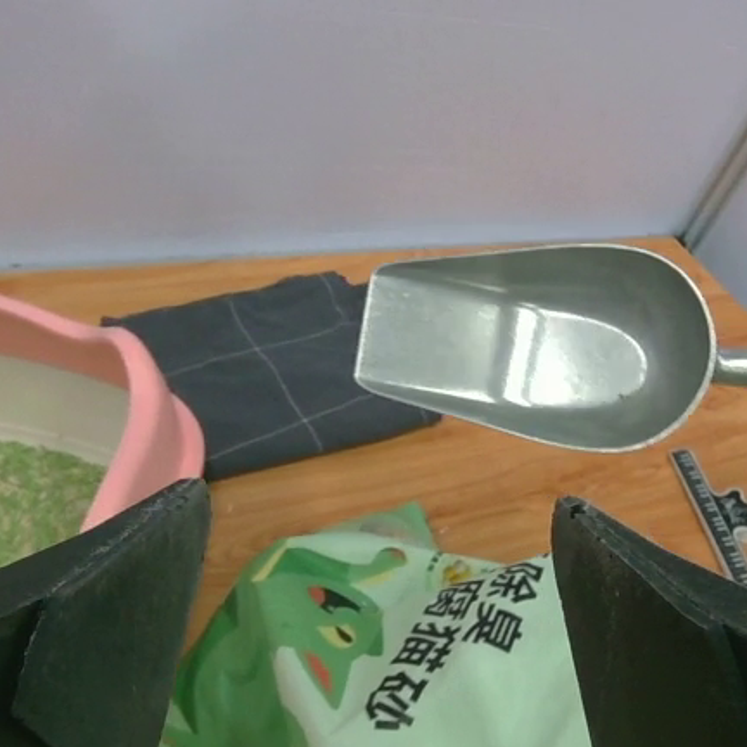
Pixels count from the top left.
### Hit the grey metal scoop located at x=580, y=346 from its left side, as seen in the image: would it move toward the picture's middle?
no

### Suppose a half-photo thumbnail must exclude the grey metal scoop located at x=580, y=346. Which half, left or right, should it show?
left

